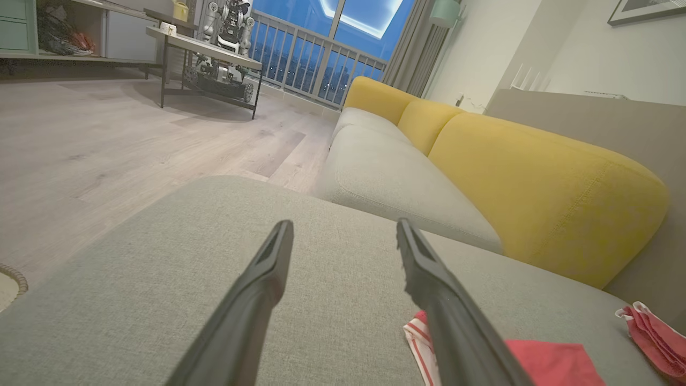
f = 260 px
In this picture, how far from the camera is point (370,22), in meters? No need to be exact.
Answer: Around 3.25 meters
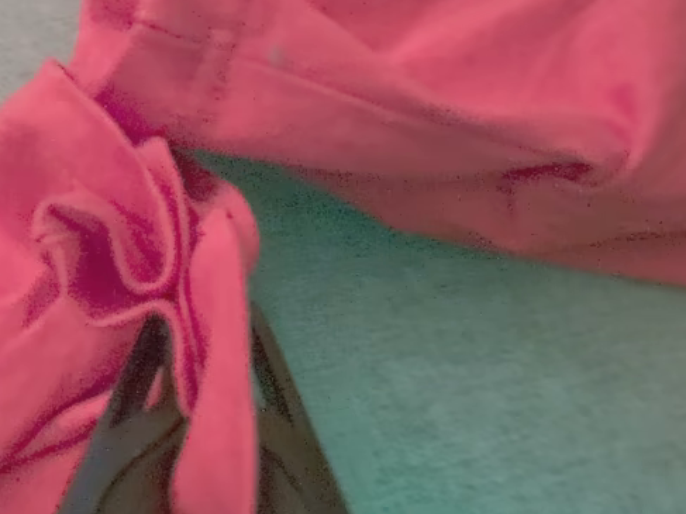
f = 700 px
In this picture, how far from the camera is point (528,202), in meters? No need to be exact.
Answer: Around 0.13 meters
